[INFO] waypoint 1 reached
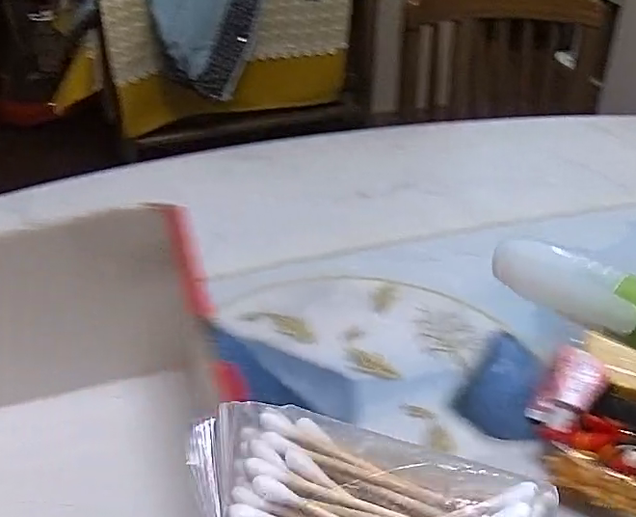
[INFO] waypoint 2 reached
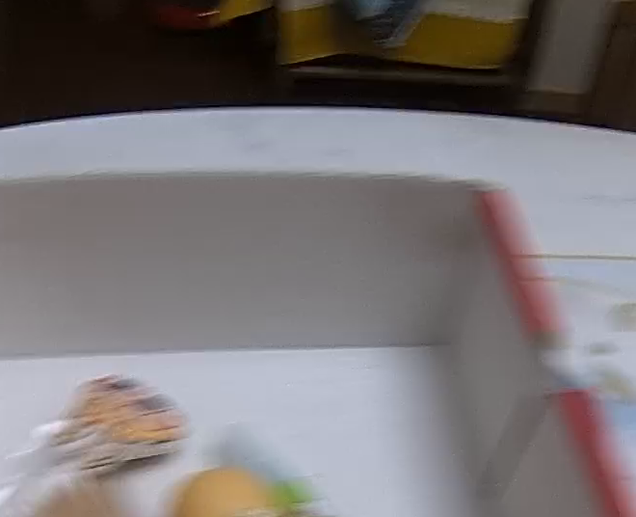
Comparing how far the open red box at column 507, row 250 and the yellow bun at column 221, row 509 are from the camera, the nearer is the yellow bun.
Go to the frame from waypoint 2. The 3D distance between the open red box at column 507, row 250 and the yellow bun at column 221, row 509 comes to 16 cm.
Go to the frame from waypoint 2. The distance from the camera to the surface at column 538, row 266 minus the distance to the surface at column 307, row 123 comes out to -11 cm.
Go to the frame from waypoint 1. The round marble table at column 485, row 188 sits 61 cm from the camera.
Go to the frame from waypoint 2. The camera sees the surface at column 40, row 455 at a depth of 30 cm.
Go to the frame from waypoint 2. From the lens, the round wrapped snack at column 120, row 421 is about 30 cm away.
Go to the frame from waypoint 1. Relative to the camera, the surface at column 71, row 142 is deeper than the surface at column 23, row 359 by 194 cm.
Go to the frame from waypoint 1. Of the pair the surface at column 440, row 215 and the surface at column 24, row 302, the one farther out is the surface at column 440, row 215.
